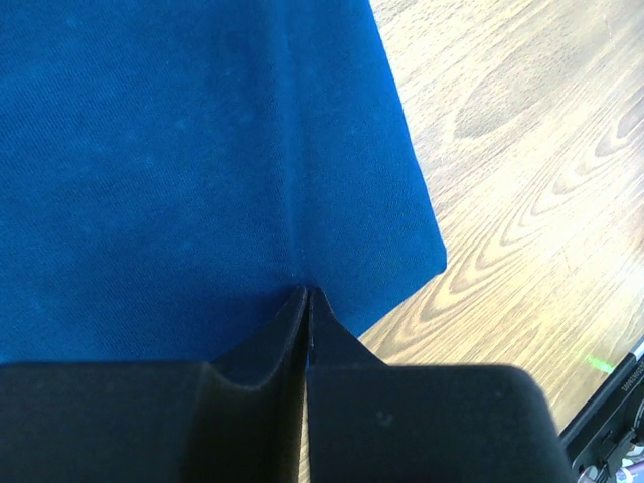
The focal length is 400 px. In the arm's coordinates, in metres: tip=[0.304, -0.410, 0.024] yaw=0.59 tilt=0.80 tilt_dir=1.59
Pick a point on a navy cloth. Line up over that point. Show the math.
Navy cloth: at (206, 155)
Where the gripper would land: (301, 291)
Gap right in the picture ≈ -0.033 m
Gap up in the picture ≈ 0.052 m
Picture right, in the arm's axes = (cos(yaw), sin(yaw)) = (cos(0.59), sin(0.59)) = (0.831, 0.556)
Picture up, in the arm's axes = (-sin(yaw), cos(yaw)) = (-0.556, 0.831)
Move = gap right × picture right + gap up × picture up = -0.033 × (0.831, 0.556) + 0.052 × (-0.556, 0.831) = (-0.056, 0.025) m
New position = tip + move = (0.304, -0.410) + (-0.056, 0.025) = (0.248, -0.385) m
Distance to move = √((-0.056)² + 0.025²) = 0.061 m
Already lined up (within 0.02 m)? 0.061 ≥ 0.02, so no
